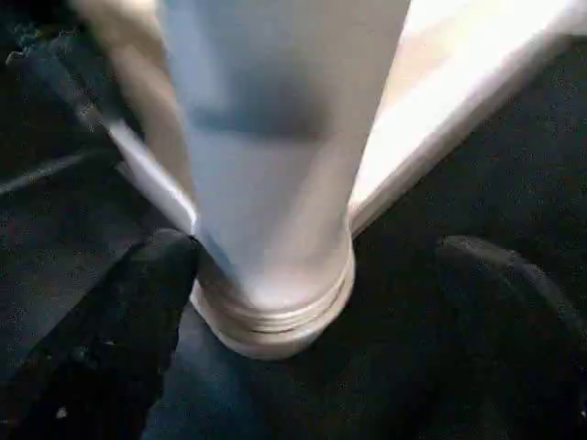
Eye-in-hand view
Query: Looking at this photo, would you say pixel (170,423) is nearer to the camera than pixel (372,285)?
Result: Yes
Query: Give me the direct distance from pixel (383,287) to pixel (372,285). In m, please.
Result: 0.006 meters
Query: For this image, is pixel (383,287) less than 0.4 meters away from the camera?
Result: Yes
